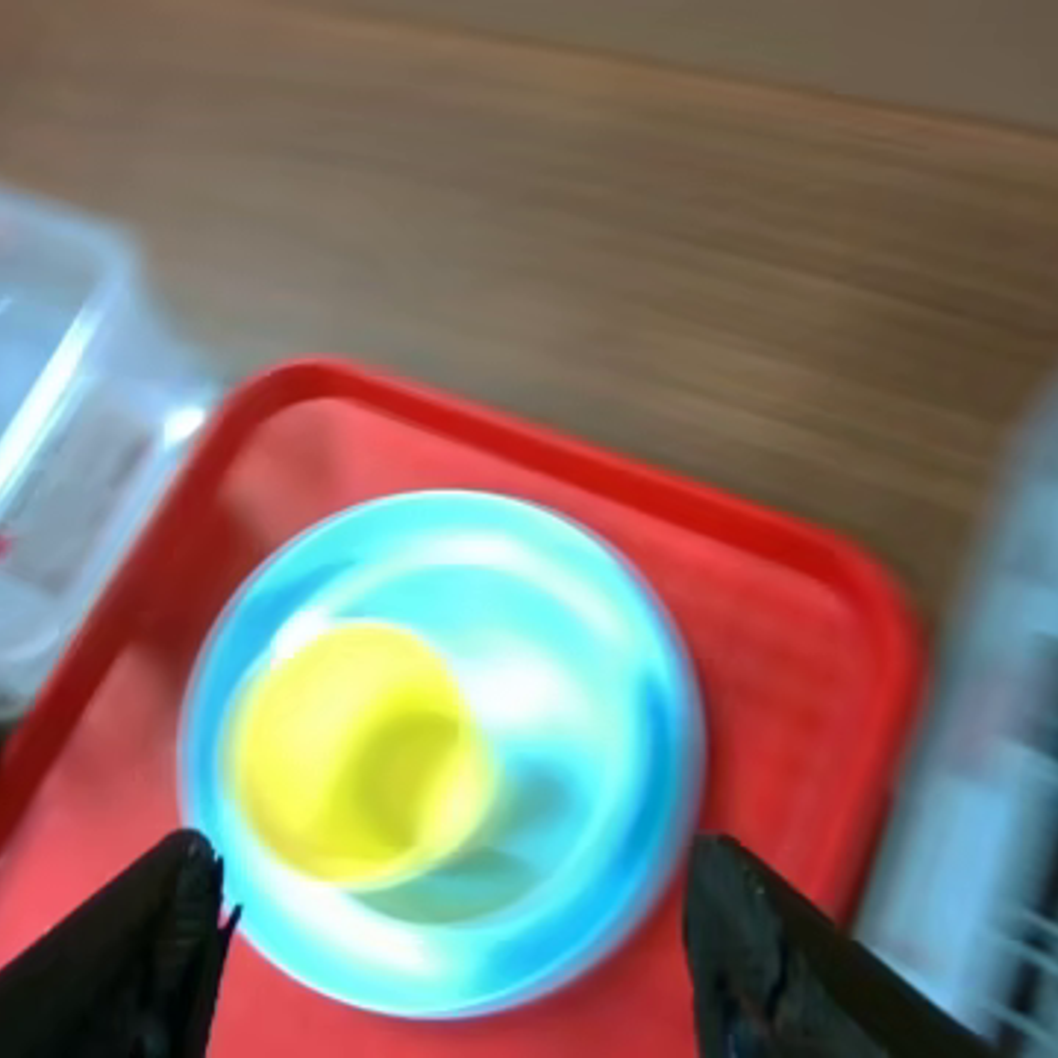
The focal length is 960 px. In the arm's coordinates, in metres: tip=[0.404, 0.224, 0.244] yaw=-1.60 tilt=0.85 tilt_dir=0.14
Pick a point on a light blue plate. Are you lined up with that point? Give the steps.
Light blue plate: at (468, 568)
Spot straight below the gripper: (592, 921)
Offset right in the picture: about -0.043 m
Offset up in the picture: about 0.129 m
Picture right, in the arm's axes = (cos(yaw), sin(yaw)) = (cos(-1.60), sin(-1.60)) = (-0.029, -1.000)
Picture up, in the arm's axes = (-sin(yaw), cos(yaw)) = (1.000, -0.029)
Move = offset right * picture right + offset up * picture up = -0.043 * (-0.029, -1.000) + 0.129 * (1.000, -0.029) = (0.130, 0.039) m
New position = tip + move = (0.404, 0.224) + (0.130, 0.039) = (0.534, 0.263) m
Length of the move = sqrt(0.130^2 + 0.039^2) = 0.136 m
Lined up (within 0.02 m)? 0.136 >= 0.02, so no
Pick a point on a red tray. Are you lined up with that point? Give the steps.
Red tray: at (330, 436)
Spot straight below the gripper: (592, 921)
Offset right in the picture: about -0.106 m
Offset up in the picture: about 0.198 m
Picture right, in the arm's axes = (cos(yaw), sin(yaw)) = (cos(-1.60), sin(-1.60)) = (-0.029, -1.000)
Picture up, in the arm's axes = (-sin(yaw), cos(yaw)) = (1.000, -0.029)
Move = offset right * picture right + offset up * picture up = -0.106 * (-0.029, -1.000) + 0.198 * (1.000, -0.029) = (0.201, 0.100) m
New position = tip + move = (0.404, 0.224) + (0.201, 0.100) = (0.605, 0.324) m
Length of the move = sqrt(0.201^2 + 0.100^2) = 0.225 m
Lined up (within 0.02 m)? 0.225 >= 0.02, so no
